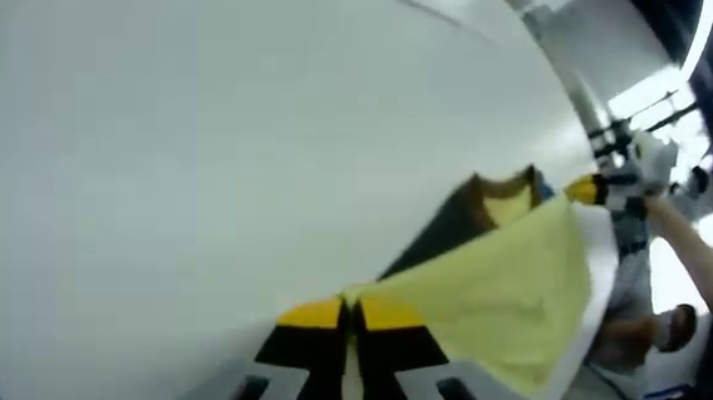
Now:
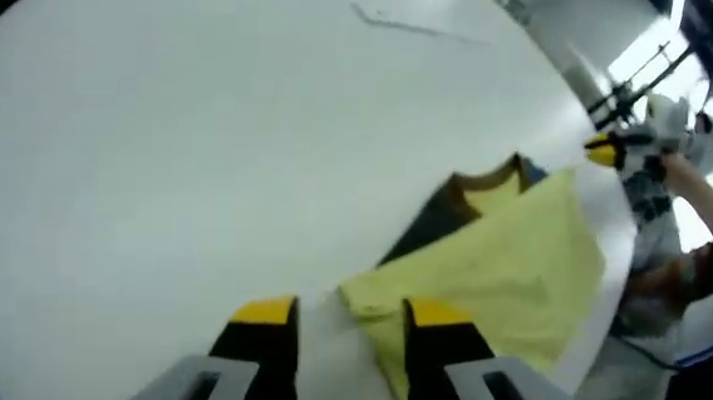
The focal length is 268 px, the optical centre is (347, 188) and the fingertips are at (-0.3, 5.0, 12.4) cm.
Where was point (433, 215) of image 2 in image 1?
[450, 218]
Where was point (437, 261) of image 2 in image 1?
[445, 273]
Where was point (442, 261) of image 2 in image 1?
[449, 274]
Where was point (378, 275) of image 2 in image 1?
[386, 285]
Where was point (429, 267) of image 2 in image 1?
[439, 279]
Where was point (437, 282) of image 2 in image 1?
[444, 296]
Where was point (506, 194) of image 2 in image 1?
[519, 207]
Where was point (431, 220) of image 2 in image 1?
[448, 224]
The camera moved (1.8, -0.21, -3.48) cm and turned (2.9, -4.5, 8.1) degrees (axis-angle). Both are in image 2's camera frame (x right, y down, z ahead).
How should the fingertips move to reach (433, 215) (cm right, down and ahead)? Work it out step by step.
Same point in image 1: (450, 218)
Lens distortion: small
Corrected for the turn = (450, 218) rotated by (-2.9, 4.5, -8.1) degrees = (480, 216)
Disparity in x = 480 − 433 = 47 px
Pixels from centre = 480 − 347 = 133 px
Depth = (focal length × move right − pixels from centre × move ahead) / disparity = (268 × 1.8 − 133 × (-3.48)) / 47 = (482.4 − (-462.84)) / 47 = 945.24 / 47 = 20.1 cm
Right of the camera ≈ 6.7 cm
Down from the camera ≈ 2.1 cm
From the fingertips = (right, down, depth) − fingertips = (6.7, 2.1, 20.1) − (-0.3, 5.0, 12.4) = (7.0, -2.9, 7.7) cm
Between the fingers? no
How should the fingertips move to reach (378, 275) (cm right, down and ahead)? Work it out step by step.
Same point in image 1: (386, 285)
Lens distortion: small
Corrected for the turn = (386, 285) rotated by (-2.9, 4.5, -8.1) degrees = (424, 294)
Disparity in x = 424 − 378 = 46 px
Pixels from centre = 424 − 347 = 77 px
Depth = (focal length × move right − pixels from centre × move ahead) / disparity = (268 × 1.8 − 77 × (-3.48)) / 46 = (482.4 − (-267.96)) / 46 = 750.36 / 46 = 16.3 cm
Right of the camera ≈ 2.0 cm
Down from the camera ≈ 5.5 cm
From the fingertips = (right, down, depth) − fingertips = (2.0, 5.5, 16.3) − (-0.3, 5.0, 12.4) = (2.3, 0.5, 3.9) cm
Between the fingers? no
